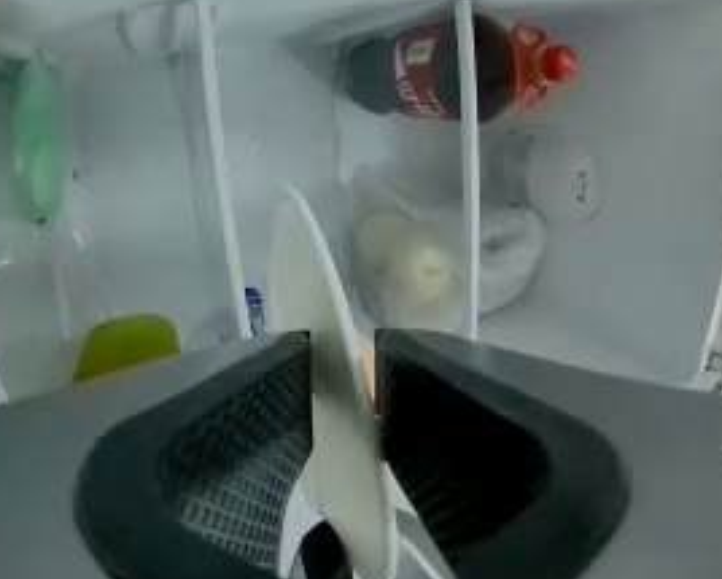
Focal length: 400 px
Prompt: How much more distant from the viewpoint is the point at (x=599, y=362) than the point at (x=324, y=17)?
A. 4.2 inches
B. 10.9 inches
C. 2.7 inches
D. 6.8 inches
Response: D

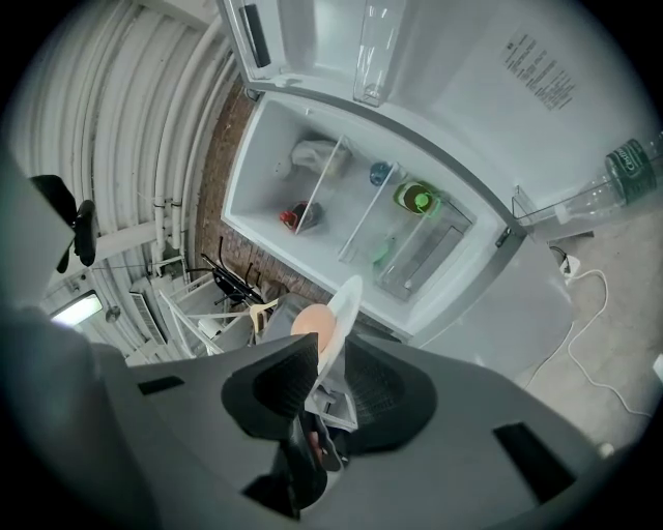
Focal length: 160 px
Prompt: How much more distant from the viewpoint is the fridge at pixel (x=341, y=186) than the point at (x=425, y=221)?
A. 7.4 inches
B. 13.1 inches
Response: B

